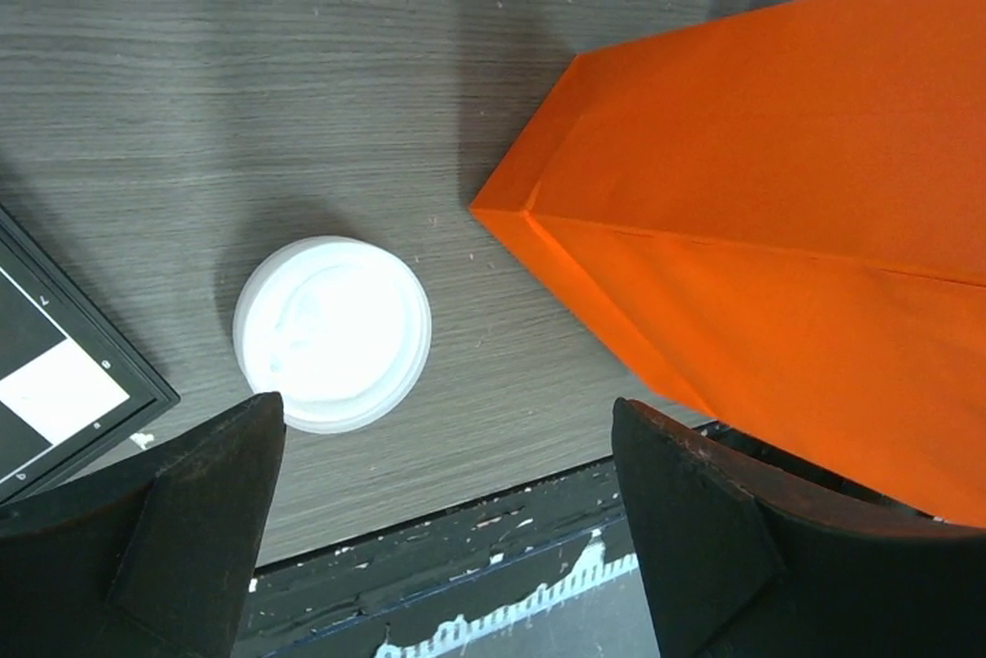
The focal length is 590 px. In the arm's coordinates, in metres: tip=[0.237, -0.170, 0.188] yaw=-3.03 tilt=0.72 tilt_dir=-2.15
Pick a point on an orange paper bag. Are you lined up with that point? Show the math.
Orange paper bag: at (760, 191)
Going straight down, the gripper lands at: (298, 281)
Gap right in the picture ≈ 0.112 m
Gap up in the picture ≈ 0.047 m
Picture right, in the arm's axes = (cos(yaw), sin(yaw)) = (cos(-3.03), sin(-3.03)) = (-0.994, -0.111)
Picture up, in the arm's axes = (-sin(yaw), cos(yaw)) = (0.111, -0.994)
Move = gap right · picture right + gap up · picture up = 0.112 · (-0.994, -0.111) + 0.047 · (0.111, -0.994) = (-0.106, -0.059) m
Goal = tip + move = (0.237, -0.170) + (-0.106, -0.059) = (0.131, -0.229) m
Length of the move = √((-0.106)² + (-0.059)²) = 0.121 m
Lined up (within 0.02 m)? 0.121 ≥ 0.02, so no
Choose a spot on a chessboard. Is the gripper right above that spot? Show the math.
Chessboard: at (18, 387)
Going straight down, the gripper lands at: (298, 281)
Gap right in the picture ≈ -0.113 m
Gap up in the picture ≈ -0.035 m
Picture right, in the arm's axes = (cos(yaw), sin(yaw)) = (cos(-3.03), sin(-3.03)) = (-0.994, -0.111)
Picture up, in the arm's axes = (-sin(yaw), cos(yaw)) = (0.111, -0.994)
Move = gap right · picture right + gap up · picture up = -0.113 · (-0.994, -0.111) + (-0.035) · (0.111, -0.994) = (0.108, 0.047) m
Goal = tip + move = (0.237, -0.170) + (0.108, 0.047) = (0.345, -0.123) m
Length of the move = √(0.108² + 0.047²) = 0.118 m
Lined up (within 0.02 m)? 0.118 ≥ 0.02, so no
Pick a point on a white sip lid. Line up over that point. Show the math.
White sip lid: at (333, 314)
Going straight down, the gripper lands at: (298, 281)
Gap right in the picture ≈ 0.017 m
Gap up in the picture ≈ -0.020 m
Picture right, in the arm's axes = (cos(yaw), sin(yaw)) = (cos(-3.03), sin(-3.03)) = (-0.994, -0.111)
Picture up, in the arm's axes = (-sin(yaw), cos(yaw)) = (0.111, -0.994)
Move = gap right · picture right + gap up · picture up = 0.017 · (-0.994, -0.111) + (-0.020) · (0.111, -0.994) = (-0.019, 0.018) m
Goal = tip + move = (0.237, -0.170) + (-0.019, 0.018) = (0.218, -0.152) m
Length of the move = √((-0.019)² + 0.018²) = 0.026 m
Already lined up (within 0.02 m)? 0.026 ≥ 0.02, so no
